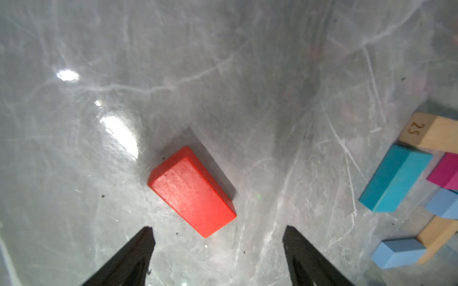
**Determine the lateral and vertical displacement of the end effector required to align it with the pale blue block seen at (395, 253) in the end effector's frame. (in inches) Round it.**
Right: 8 inches / down: 4 inches

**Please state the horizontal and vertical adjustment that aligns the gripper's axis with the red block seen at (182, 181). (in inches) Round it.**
Left: 1 inch / up: 1 inch

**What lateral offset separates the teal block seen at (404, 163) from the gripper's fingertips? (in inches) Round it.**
Right: 6 inches

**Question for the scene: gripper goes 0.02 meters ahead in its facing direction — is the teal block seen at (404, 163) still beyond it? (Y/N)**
Y

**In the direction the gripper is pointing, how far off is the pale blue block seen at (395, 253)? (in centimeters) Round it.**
Roughly 5 centimeters

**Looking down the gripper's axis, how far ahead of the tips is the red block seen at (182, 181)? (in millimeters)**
Roughly 15 millimeters

